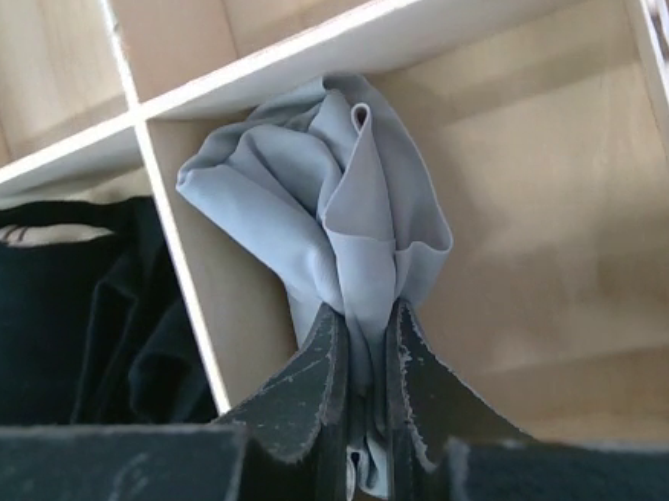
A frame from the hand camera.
camera to the light grey underwear at [335, 190] distance pls

12.5 cm

Could you work out the distance between the wooden tray at [403, 16] and the light grey underwear at [335, 190]?

3.7 cm

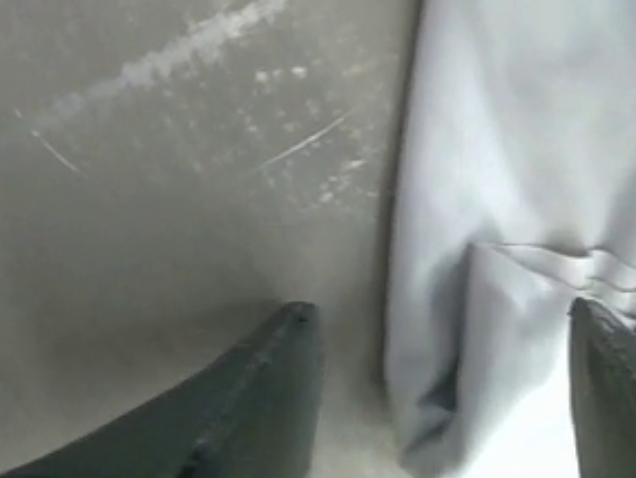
camera to the grey cloth at [603, 54] distance pls

16.8 cm

Could you work out the distance between the grey cloth at [603, 54] and the spot at pixel [376, 16]?

5.1 cm

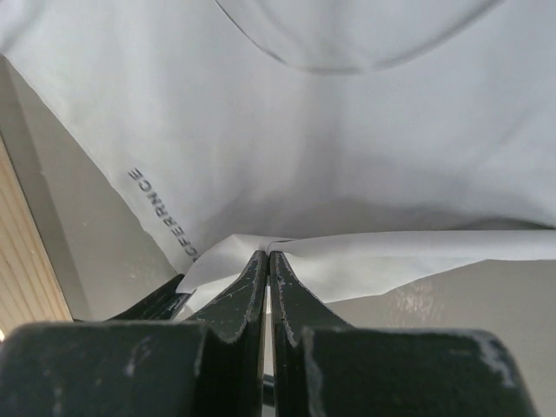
camera to the grey cloth at [347, 130] distance pls

15.0 cm

Could you work out the distance between the spot at pixel [303, 170] and the grey cloth at [347, 130]?

2.8 cm

